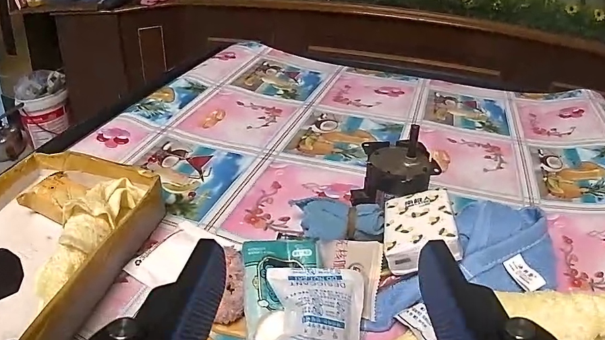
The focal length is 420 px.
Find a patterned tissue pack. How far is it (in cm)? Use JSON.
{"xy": [421, 226], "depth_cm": 30.3}
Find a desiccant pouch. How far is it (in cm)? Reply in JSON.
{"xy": [317, 330], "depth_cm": 23.5}
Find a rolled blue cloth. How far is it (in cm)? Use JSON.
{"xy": [327, 219], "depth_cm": 34.6}
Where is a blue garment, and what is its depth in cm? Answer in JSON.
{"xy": [519, 243], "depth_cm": 29.2}
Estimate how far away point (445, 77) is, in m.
0.726
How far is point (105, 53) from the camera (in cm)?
154.8
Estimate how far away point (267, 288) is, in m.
0.264
